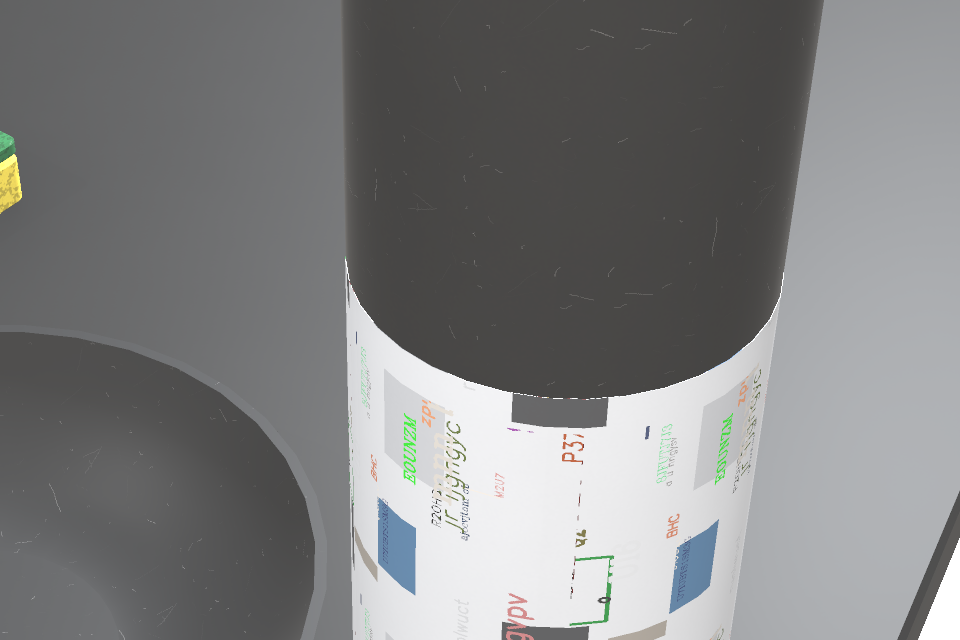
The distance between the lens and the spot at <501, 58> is 34.8 centimetres.
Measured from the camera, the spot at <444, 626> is 44.1 centimetres away.
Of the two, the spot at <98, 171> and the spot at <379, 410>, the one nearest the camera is the spot at <379, 410>.
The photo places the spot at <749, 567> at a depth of 57.4 centimetres.
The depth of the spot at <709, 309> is 38.8 centimetres.
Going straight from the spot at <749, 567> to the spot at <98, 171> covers 26.8 centimetres.
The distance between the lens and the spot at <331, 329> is 64.7 centimetres.
